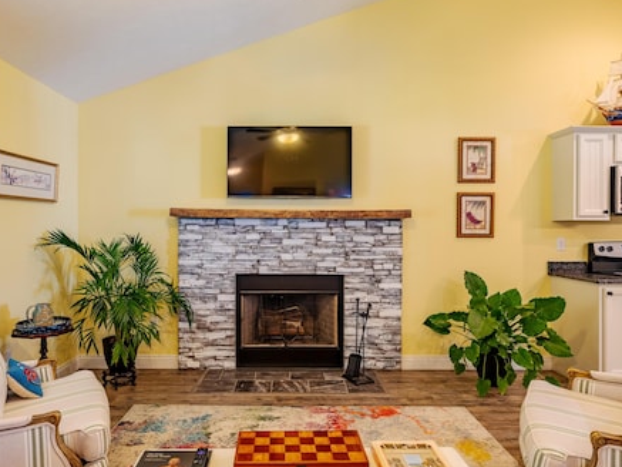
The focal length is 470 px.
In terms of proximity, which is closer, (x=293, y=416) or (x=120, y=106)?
(x=293, y=416)

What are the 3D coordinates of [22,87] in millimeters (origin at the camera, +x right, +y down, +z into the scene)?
(-2147, -1084, 3375)

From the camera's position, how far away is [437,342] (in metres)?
4.45

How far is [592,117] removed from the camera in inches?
175

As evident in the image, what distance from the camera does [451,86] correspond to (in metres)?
4.39

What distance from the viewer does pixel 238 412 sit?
3.31 m

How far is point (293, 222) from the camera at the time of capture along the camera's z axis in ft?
14.1

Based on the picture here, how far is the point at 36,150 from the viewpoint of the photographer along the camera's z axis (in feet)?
11.8

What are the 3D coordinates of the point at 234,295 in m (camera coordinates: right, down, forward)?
(-0.71, 0.56, 4.29)

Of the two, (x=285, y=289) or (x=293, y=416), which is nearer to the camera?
(x=293, y=416)

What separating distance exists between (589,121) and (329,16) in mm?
2551

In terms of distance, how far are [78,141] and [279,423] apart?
3.07 metres

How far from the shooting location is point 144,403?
342cm

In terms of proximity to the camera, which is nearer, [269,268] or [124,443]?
[124,443]

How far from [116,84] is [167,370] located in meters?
2.62

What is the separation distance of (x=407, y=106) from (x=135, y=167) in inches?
101

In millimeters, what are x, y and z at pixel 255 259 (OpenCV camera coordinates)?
(-511, 238, 4281)

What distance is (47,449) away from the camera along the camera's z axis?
73.9 inches

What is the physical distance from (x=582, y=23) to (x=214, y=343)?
4.42 m

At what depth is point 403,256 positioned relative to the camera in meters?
4.41

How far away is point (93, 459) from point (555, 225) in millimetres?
4129
